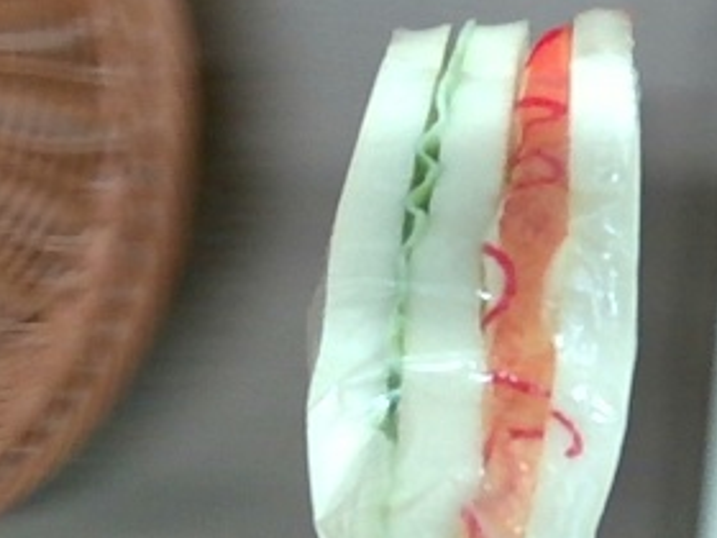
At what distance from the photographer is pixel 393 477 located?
14.0cm

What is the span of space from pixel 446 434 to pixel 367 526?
0.017m

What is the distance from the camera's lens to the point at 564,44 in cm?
17.9

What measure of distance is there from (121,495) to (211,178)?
11.7 cm

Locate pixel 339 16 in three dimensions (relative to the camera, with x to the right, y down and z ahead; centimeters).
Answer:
(-0.5, -7.3, 29.5)

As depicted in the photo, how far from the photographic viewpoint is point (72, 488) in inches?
14.06

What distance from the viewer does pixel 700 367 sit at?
11.84 inches

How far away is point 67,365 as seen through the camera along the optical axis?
0.276 meters

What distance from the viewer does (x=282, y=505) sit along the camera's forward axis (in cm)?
34.2

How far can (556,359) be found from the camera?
14.3 centimetres

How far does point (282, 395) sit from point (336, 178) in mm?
75

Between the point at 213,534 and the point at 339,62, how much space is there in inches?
6.54

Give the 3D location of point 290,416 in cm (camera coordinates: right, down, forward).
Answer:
(-2.1, 4.8, 33.2)

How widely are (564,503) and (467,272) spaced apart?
37 mm

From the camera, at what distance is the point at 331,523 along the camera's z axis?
0.142 metres

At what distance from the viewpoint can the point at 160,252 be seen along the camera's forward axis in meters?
0.263

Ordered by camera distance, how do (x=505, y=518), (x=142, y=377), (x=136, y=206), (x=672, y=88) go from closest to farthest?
(x=505, y=518) → (x=136, y=206) → (x=672, y=88) → (x=142, y=377)

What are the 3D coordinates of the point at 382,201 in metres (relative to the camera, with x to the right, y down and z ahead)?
(0.004, -0.011, 0.162)

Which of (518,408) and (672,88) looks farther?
(672,88)

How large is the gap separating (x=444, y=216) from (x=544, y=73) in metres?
0.037

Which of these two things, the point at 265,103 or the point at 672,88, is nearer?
the point at 672,88

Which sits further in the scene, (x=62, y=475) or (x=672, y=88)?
(x=62, y=475)

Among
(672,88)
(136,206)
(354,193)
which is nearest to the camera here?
(354,193)
